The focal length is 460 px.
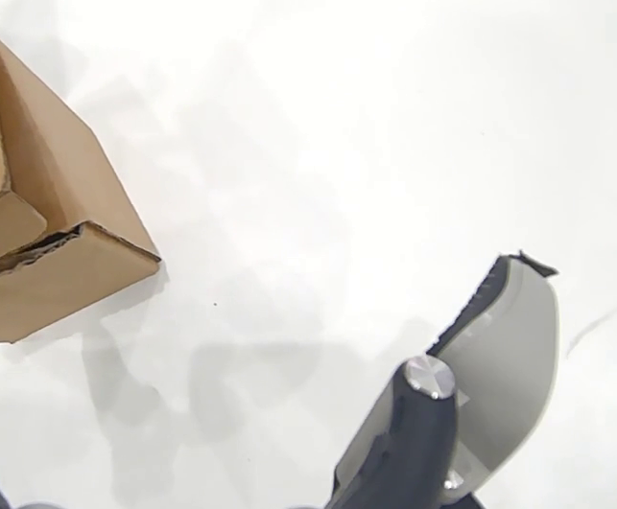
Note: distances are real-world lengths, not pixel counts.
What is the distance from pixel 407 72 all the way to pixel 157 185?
0.120m

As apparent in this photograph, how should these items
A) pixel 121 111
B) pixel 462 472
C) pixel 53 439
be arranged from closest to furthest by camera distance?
pixel 462 472
pixel 53 439
pixel 121 111

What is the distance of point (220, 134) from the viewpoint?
0.663ft

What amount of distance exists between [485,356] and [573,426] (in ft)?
0.449

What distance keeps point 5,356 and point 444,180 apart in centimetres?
20.7

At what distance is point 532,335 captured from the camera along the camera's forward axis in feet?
0.275

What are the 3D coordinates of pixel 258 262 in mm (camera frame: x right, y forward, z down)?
(-23, 194, 4)

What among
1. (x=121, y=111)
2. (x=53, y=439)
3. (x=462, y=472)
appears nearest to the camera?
(x=462, y=472)

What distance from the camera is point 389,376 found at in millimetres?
191

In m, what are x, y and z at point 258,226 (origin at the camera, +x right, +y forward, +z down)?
(-0.023, 0.197, -0.011)

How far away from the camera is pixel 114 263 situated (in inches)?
6.13

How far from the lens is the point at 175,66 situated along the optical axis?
206 millimetres

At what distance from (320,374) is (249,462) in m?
0.045

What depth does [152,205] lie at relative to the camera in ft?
0.643

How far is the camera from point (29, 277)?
0.129 meters

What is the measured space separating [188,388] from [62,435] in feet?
0.198

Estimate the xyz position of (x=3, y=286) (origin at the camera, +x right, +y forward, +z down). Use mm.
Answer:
(-95, 125, 11)

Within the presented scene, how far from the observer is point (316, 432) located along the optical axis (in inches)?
7.32

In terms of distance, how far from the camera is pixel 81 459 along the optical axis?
179 millimetres

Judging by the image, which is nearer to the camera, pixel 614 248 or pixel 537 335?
pixel 537 335

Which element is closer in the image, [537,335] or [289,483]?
[537,335]

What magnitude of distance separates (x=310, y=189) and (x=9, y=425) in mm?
170

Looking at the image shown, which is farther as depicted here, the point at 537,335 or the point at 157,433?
the point at 157,433
